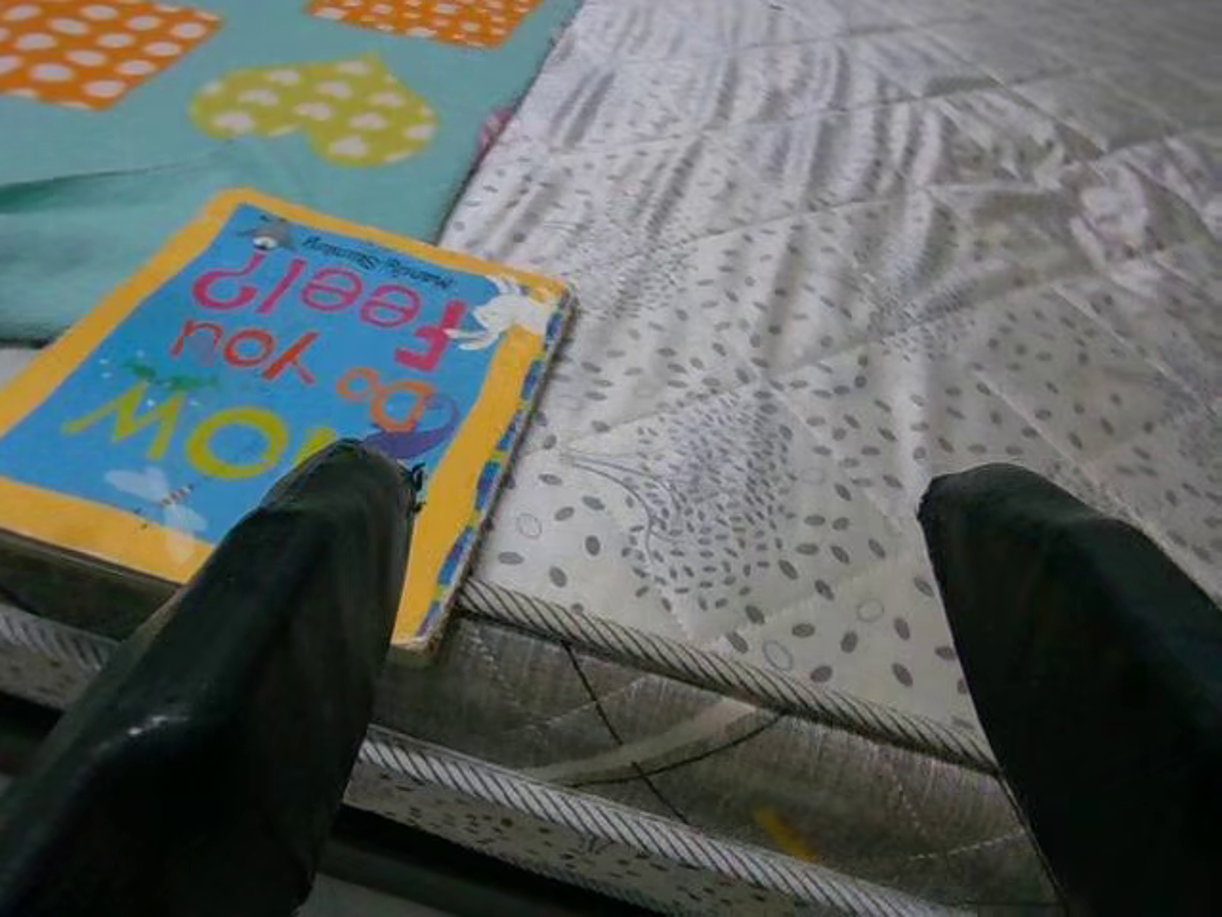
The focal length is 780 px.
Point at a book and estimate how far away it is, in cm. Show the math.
Location: (268, 392)
Endpoints: (55, 341), (506, 472)
Size in the image = sqrt((506 - 55)**2 + (472 - 341)**2) = 470 px
Actual size ~ 17.0 cm
Distance from the camera = focal length * actual size / size in the image = 780 * 17.0 / 470 = 28.2 cm
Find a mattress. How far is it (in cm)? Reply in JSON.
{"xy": [860, 384], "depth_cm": 35.2}
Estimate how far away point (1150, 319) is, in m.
0.420
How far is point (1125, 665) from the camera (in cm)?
6.3
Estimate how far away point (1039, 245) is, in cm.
45.3
